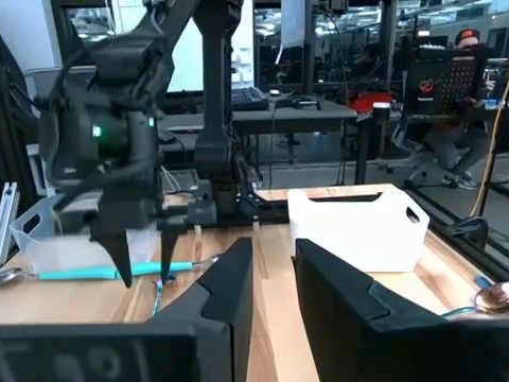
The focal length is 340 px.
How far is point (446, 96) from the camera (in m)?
2.073
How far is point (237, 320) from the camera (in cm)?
6.5
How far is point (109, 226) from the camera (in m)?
0.348
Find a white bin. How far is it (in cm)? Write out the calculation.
Location: (367, 231)
Edges: (291, 231), (427, 230)
Size in the image = sqrt((427 - 291)^2 + (231 - 230)^2) = 136 px
Real size ≈ 18.5 cm
Distance = focal length * real size / size in the image = 340 * 18.5 / 136 = 46.2 cm
